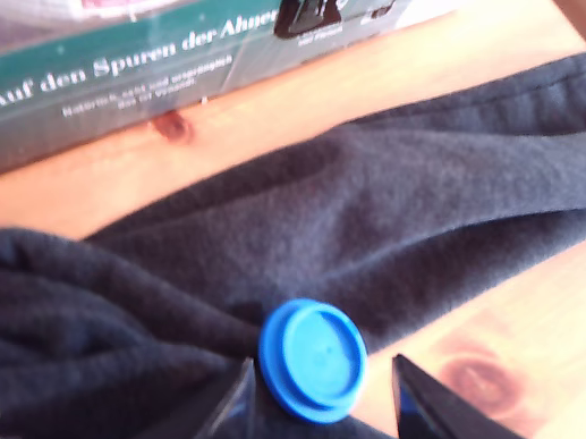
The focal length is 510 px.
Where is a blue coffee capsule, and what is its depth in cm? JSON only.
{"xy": [313, 360], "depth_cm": 13.9}
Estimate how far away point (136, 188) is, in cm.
17.2
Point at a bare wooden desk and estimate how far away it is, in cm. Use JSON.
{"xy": [501, 356], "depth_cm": 18.4}
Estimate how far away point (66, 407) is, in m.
0.11
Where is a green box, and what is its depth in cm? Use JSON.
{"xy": [104, 90], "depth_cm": 15.1}
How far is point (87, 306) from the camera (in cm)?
12.1
